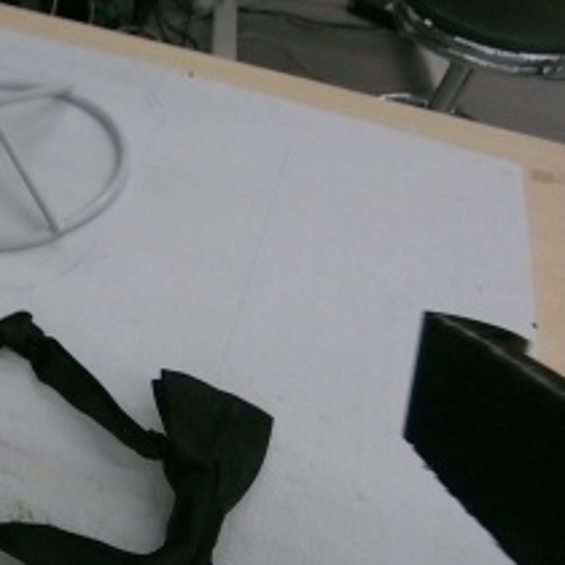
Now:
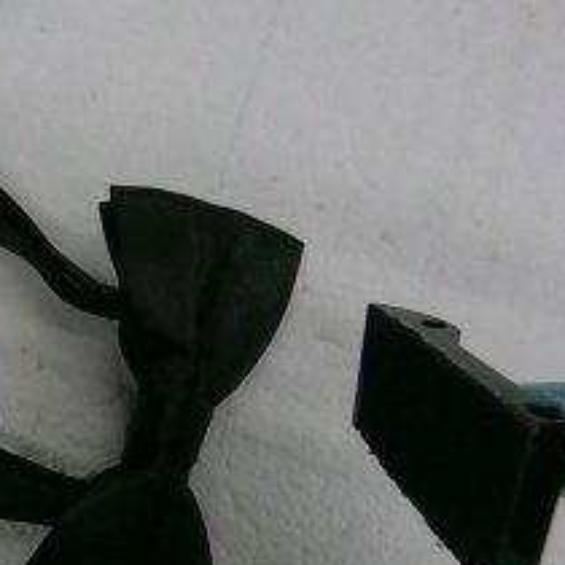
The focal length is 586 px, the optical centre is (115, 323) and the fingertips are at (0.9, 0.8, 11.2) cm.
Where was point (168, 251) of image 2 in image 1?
[196, 408]
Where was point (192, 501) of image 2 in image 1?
out of view
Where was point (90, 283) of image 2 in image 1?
[143, 429]
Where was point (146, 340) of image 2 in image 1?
[182, 462]
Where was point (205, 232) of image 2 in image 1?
[215, 402]
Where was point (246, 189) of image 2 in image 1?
[234, 384]
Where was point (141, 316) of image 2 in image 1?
[179, 447]
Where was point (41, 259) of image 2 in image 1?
[109, 413]
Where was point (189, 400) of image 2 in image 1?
[212, 501]
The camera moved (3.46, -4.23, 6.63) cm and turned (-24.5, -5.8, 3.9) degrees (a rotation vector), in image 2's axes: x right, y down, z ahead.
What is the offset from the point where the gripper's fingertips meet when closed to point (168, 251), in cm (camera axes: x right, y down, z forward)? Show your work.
Match in image 1: (196, 408)
Lens distortion: small
Corrected for the turn = (196, 408) rotated by (24.5, 5.8, -3.9) degrees = (259, 143)
Disparity in y = 143 − 251 = -108 px
Pixels from centre = 143 − 323 = -180 px
Depth = (focal length × move down − pixels from centre × move ahead) ÷ disparity = (586 × (-4.23) − (-180) × 6.63) ÷ (-108) = (-2478.78 − (-1193.4)) ÷ (-108) = -1285.38 ÷ (-108) = 11.9 cm
Right of the camera = (x − centre x) × depth ÷ focal length = (168 − 115) × 11.9 ÷ 586 = 1.1 cm
Down from the camera = (y − centre y) × depth ÷ focal length = (251 − 323) × 11.9 ÷ 586 = -1.5 cm
From the fingertips = (right, down, depth) − fingertips = (1.1, -1.5, 11.9) − (0.9, 0.8, 11.2) = (0.2, -2.3, 0.7) cm
Between the fingers? no
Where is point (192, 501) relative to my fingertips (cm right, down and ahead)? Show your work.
Match in image 1: out of view, so can't triangulate
Depth ≈ 11.8 cm
Right of the camera = (x − centre x) × depth ÷ focal length = (192 − 115) × 11.8 ÷ 586 = 1.6 cm
Down from the camera = (y − centre y) × depth ÷ focal length = (501 − 323) × 11.8 ÷ 586 = 3.6 cm
From the fingertips = (right, down, depth) − fingertips = (1.6, 3.6, 11.8) − (0.9, 0.8, 11.2) = (0.7, 2.8, 0.6) cm
Between the fingers? no
